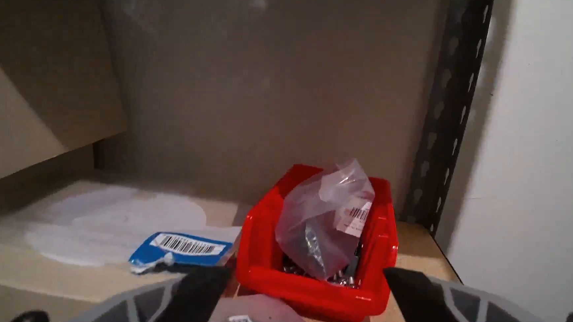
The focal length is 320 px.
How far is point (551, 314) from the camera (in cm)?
50.1
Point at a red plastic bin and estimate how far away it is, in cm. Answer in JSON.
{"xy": [313, 297], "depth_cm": 21.4}
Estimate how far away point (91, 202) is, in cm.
26.2
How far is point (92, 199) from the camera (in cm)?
26.7
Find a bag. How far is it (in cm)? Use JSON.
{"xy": [327, 208], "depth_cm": 21.5}
